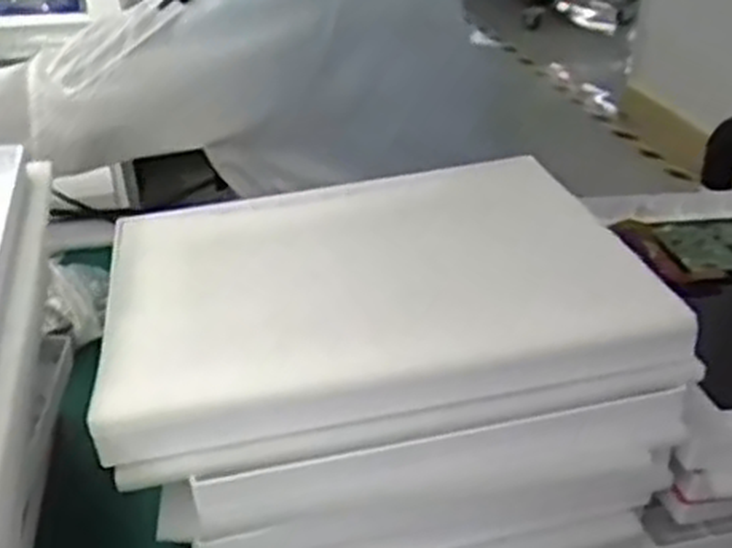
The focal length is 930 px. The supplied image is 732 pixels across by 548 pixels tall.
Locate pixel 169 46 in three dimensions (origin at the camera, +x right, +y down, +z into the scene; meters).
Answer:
(-0.166, -0.192, 0.789)

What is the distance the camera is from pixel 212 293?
585 millimetres

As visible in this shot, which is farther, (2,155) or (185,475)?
(2,155)

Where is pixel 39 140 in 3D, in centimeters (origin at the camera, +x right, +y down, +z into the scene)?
(-27.3, -11.1, 77.8)

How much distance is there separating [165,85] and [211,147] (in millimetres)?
90

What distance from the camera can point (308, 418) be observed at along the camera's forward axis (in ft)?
1.483

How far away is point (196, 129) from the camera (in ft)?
2.811

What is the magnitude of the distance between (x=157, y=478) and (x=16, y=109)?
0.448 metres

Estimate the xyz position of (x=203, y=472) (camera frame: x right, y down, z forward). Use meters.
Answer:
(-0.078, 0.095, 0.447)

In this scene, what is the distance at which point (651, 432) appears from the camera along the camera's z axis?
1.559 feet

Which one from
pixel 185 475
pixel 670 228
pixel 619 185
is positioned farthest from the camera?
pixel 619 185

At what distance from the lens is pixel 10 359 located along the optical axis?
0.449m

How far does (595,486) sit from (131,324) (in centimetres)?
27.1

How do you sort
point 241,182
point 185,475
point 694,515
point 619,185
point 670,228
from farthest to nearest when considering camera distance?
point 619,185 → point 241,182 → point 670,228 → point 694,515 → point 185,475

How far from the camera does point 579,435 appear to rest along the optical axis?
1.557 feet

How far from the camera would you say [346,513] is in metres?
0.474

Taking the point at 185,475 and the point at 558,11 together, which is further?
the point at 558,11

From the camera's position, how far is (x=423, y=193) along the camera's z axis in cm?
65.0

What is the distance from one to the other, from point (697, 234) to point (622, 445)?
312mm

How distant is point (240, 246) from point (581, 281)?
0.761 ft

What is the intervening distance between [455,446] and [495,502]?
47 millimetres

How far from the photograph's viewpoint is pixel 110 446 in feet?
1.456
